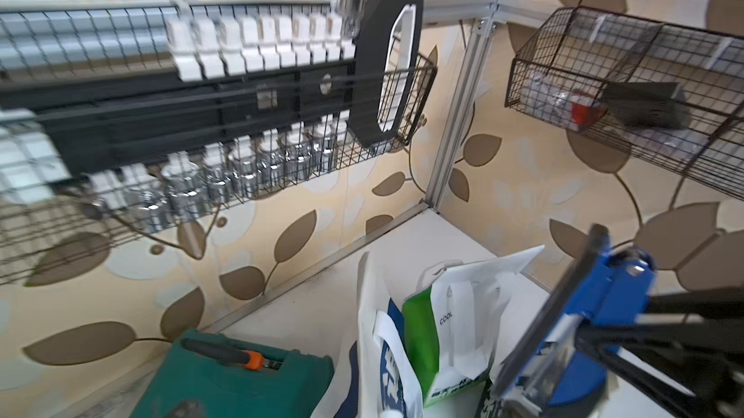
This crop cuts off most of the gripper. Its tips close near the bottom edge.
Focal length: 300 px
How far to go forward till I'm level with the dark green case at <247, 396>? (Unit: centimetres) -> The dark green case at <247, 396> lies ahead of the gripper tips, along the gripper axis, by 20.7 centimetres.
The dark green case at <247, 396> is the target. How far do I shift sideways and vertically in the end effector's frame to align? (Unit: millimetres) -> Aligning the claw with the dark green case at <247, 396> in gripper coordinates takes 137 millimetres to the left and 256 millimetres down.
